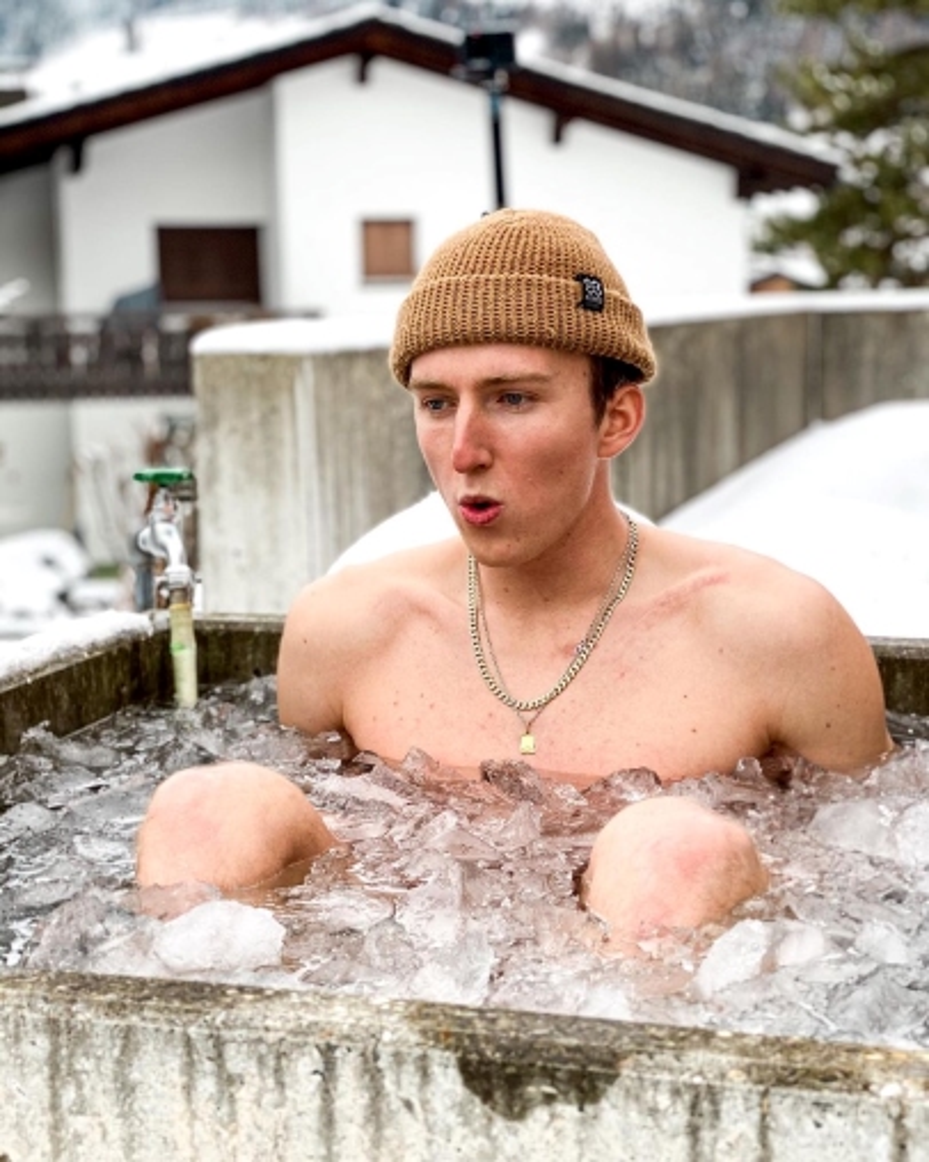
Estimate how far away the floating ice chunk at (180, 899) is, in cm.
230.9
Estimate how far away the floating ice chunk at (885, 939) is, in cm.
217.2
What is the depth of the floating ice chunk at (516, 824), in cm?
267.2
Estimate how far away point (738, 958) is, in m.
2.016
